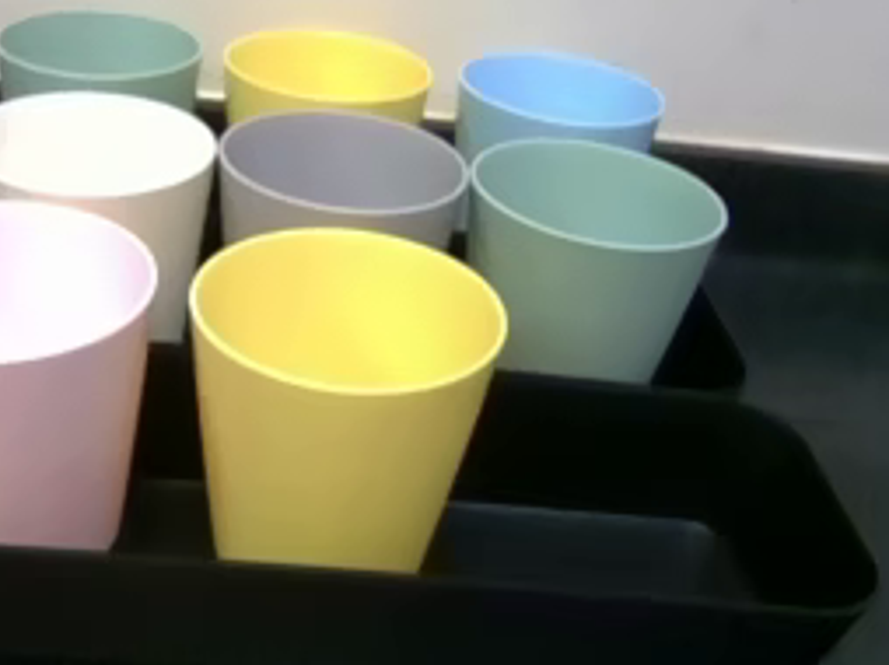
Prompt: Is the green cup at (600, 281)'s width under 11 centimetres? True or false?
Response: true

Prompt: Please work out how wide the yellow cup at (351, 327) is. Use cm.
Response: Best guess: 6.3 centimetres.

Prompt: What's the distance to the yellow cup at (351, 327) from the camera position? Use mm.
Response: Estimated at 303 millimetres.

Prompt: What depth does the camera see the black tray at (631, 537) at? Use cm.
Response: Approximately 33.7 centimetres.

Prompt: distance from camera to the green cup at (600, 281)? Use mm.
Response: The green cup at (600, 281) sits about 312 millimetres away.

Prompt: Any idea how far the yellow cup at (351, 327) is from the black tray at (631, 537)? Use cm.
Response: They're about 11.0 centimetres apart.

